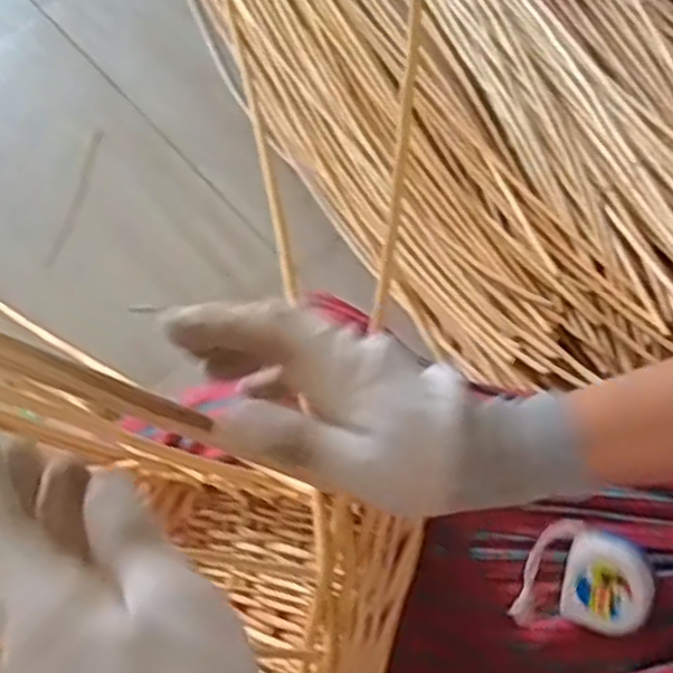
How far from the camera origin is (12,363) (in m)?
0.406

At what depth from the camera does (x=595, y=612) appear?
1.519ft

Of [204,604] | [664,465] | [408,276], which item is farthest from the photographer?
[408,276]

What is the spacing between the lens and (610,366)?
0.876 metres

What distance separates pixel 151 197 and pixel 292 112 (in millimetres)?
204

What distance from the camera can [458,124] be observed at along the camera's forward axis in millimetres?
1038

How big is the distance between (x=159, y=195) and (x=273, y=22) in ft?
0.914

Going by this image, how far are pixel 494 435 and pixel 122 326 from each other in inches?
29.86

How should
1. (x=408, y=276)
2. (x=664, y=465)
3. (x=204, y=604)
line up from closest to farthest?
(x=204, y=604) → (x=664, y=465) → (x=408, y=276)

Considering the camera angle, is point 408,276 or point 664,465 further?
point 408,276

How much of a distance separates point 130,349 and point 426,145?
434mm

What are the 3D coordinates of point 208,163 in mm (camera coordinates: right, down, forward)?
(-158, -224, 1134)

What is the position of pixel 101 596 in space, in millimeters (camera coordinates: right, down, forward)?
(-84, 96, 328)

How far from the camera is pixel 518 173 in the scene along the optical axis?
100.2 cm

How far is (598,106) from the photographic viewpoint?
0.969 meters

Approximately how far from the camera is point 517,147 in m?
1.026

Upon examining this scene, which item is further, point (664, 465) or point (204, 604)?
point (664, 465)

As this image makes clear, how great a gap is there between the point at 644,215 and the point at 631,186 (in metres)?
0.040

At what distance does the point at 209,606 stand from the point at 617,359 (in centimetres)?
65.9

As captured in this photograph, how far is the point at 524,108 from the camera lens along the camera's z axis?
1035 mm

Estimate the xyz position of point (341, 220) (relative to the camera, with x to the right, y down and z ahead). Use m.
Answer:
(0.011, -0.139, 1.026)

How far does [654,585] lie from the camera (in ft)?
1.469
